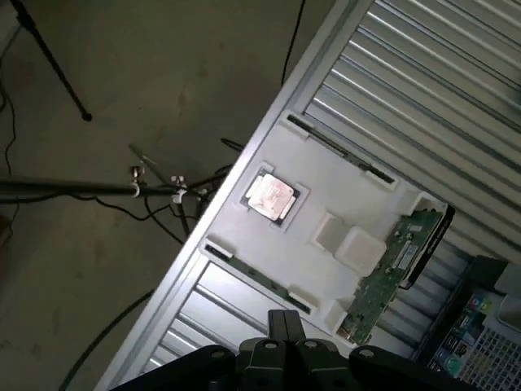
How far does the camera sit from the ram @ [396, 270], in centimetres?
Close to 30.7 cm.
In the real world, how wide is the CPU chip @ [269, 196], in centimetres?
It's about 5.2 cm across.
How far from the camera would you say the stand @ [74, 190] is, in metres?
I'd say 0.365 m.
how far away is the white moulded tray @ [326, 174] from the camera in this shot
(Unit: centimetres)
Somewhere near 36.9 cm.
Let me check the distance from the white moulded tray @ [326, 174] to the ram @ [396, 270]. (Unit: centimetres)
Straight line: 12.7 cm.
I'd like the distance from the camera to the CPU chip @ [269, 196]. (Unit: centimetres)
Approximately 35.7 cm.
